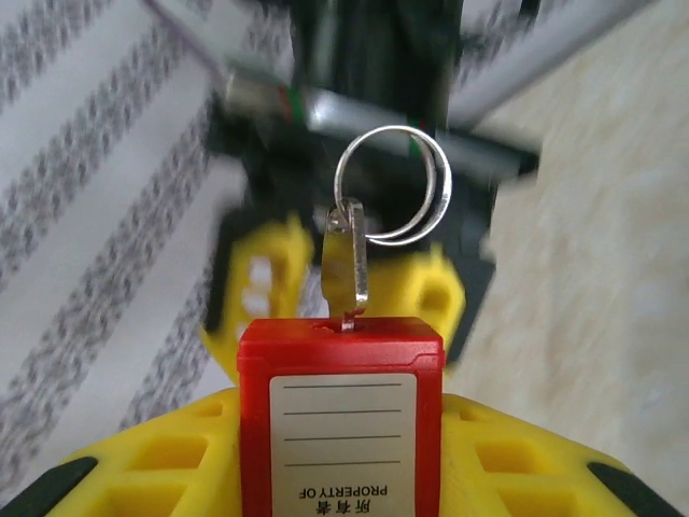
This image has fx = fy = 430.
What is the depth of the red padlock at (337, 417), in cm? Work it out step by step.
True size ≈ 3.7 cm
Endpoints: (241, 417), (440, 417)
Apparent size = 440 - 241 = 199 px
Depth = focal length * true size / apparent size = 430 * 3.7 / 199 = 8.0 cm
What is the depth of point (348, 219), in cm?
8.8
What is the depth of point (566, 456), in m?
0.066
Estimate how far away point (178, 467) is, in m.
0.073
